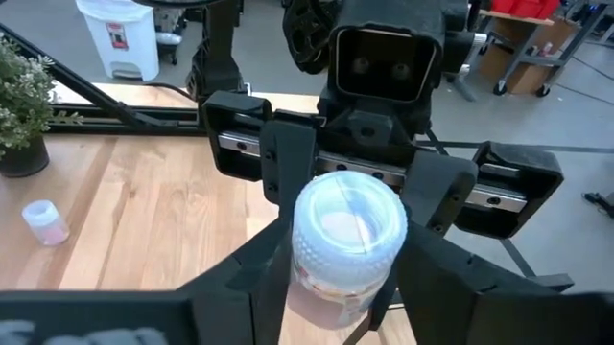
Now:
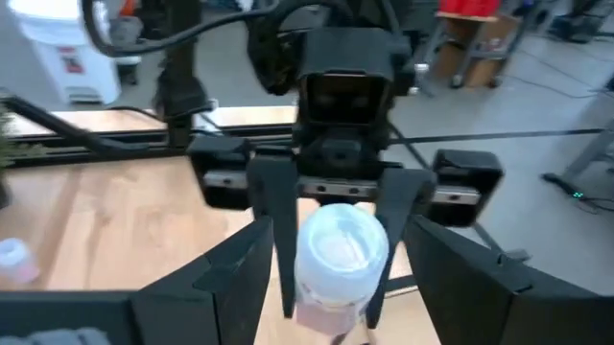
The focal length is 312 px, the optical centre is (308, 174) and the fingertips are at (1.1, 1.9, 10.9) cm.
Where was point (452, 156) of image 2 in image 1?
[499, 150]
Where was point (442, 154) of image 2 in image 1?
[488, 147]
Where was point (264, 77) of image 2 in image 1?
[298, 52]
